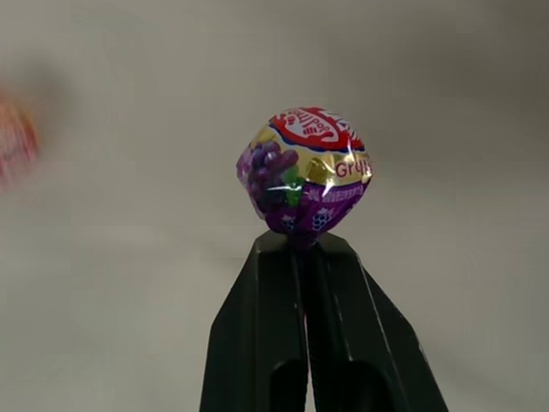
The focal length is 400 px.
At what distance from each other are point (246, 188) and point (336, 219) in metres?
0.019

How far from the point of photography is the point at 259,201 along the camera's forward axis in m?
0.079

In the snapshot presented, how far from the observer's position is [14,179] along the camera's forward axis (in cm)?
17.0

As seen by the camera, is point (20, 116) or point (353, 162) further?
point (20, 116)

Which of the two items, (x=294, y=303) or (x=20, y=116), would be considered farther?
(x=20, y=116)

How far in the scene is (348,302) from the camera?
0.221 ft

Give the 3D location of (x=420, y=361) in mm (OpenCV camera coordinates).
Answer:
(23, 24, 61)

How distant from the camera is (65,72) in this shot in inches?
6.86

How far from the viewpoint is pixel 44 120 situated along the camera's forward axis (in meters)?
0.173

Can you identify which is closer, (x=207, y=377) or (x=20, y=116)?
(x=207, y=377)

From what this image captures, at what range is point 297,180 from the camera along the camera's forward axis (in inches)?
2.96

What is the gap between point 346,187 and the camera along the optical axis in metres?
0.076

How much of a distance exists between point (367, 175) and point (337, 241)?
0.015m

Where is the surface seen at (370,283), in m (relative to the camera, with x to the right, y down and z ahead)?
(0.018, 0.014, 0.072)

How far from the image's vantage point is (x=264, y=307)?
0.065 metres

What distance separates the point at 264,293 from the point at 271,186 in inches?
0.81

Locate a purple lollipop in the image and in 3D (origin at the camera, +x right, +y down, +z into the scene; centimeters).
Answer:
[304,169], at (0.6, -0.7, 7.5)
